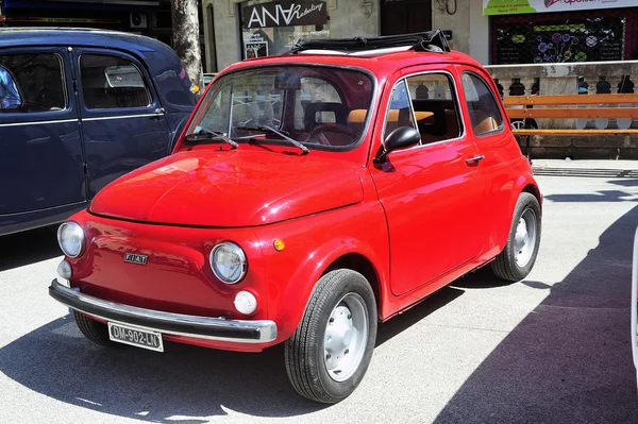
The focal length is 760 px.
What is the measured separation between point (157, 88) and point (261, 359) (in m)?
4.39

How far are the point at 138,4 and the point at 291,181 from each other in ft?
69.9

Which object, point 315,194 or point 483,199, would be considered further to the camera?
point 483,199

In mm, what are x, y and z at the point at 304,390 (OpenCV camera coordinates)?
(-75, 930, 3979)

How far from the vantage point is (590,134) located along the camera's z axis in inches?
453

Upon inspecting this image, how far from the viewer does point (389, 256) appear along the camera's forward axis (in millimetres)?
4473

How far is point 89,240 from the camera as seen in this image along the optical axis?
4.25m

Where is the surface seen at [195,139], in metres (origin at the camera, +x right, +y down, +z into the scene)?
(-0.84, -0.49, 5.20)

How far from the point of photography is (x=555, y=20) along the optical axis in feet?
60.9

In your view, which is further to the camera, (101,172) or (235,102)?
(101,172)

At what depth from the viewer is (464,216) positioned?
17.1ft

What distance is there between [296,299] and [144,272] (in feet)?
2.73

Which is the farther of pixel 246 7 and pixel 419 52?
pixel 246 7

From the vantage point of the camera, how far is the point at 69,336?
531cm

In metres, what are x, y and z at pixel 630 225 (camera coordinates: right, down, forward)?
(3.27, 0.15, 8.05)

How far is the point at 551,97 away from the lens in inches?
465

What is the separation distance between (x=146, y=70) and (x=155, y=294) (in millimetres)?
4779

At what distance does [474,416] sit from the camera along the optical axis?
3955mm

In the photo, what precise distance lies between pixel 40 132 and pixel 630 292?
528 centimetres

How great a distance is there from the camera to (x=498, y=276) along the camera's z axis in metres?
6.21

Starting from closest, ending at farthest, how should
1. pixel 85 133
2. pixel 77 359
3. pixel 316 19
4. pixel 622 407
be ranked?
pixel 622 407 → pixel 77 359 → pixel 85 133 → pixel 316 19

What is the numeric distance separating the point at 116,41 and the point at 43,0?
14718 millimetres

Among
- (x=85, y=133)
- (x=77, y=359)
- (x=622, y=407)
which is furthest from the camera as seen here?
(x=85, y=133)
